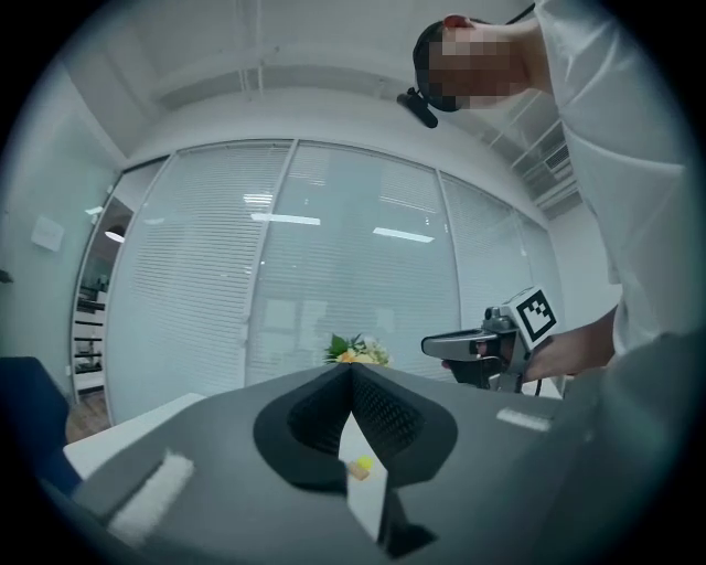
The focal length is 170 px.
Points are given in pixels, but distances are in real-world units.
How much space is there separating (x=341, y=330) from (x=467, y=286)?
79.6cm

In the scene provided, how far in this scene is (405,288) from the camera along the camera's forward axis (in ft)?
2.685

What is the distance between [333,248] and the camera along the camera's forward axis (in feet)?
2.613

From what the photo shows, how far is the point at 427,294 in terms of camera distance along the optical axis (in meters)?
0.836

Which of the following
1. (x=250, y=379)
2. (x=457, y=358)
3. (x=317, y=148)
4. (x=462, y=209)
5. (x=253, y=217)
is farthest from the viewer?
(x=462, y=209)

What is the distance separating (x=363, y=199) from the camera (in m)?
0.906

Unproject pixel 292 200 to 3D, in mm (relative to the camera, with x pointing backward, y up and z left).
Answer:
(-825, 441, 325)

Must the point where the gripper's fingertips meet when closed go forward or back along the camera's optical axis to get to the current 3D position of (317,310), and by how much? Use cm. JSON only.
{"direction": "forward", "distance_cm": 60.2}

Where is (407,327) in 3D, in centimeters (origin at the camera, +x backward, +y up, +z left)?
(-77.3, -22.2, -26.6)

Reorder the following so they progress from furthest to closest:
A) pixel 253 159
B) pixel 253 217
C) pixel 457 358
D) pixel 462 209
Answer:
pixel 462 209 → pixel 253 159 → pixel 253 217 → pixel 457 358

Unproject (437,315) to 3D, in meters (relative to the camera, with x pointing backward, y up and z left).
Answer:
(-0.819, -0.178, -0.447)

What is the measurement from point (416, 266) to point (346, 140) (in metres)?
1.041

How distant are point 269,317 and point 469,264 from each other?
117.9cm

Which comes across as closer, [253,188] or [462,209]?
[253,188]

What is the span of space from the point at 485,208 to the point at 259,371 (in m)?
1.954

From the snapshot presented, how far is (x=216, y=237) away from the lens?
700 millimetres

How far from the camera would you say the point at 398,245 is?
0.871 metres

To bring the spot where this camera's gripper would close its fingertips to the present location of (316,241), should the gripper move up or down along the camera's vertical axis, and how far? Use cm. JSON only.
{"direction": "up", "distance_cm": 25.1}

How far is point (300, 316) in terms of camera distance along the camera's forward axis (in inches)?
27.28

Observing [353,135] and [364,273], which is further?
[353,135]

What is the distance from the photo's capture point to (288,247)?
2.482 ft

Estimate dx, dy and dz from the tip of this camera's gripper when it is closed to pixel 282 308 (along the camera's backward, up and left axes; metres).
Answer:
(-0.576, -0.063, 0.310)

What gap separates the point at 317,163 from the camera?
92.3 cm

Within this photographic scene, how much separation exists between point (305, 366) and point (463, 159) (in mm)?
2194

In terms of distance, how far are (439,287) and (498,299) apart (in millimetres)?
551

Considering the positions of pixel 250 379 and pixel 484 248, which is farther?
pixel 484 248

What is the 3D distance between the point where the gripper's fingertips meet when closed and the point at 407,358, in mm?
745
